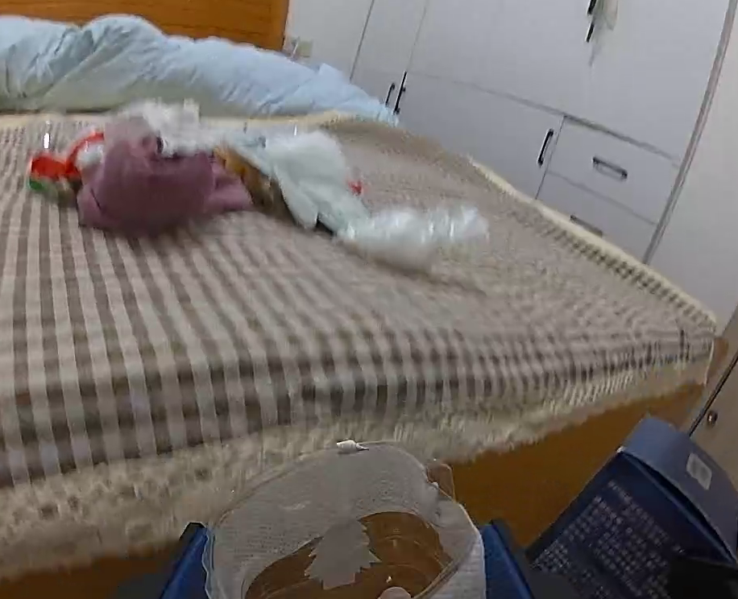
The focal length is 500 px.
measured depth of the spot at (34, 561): 0.136 metres
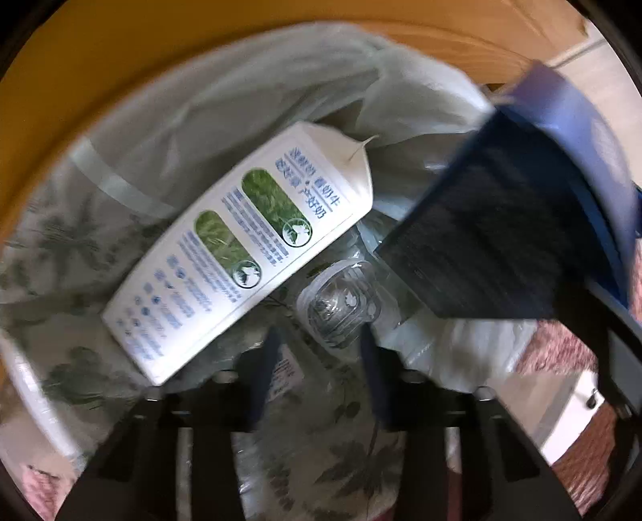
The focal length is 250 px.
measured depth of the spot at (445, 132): 0.128 metres
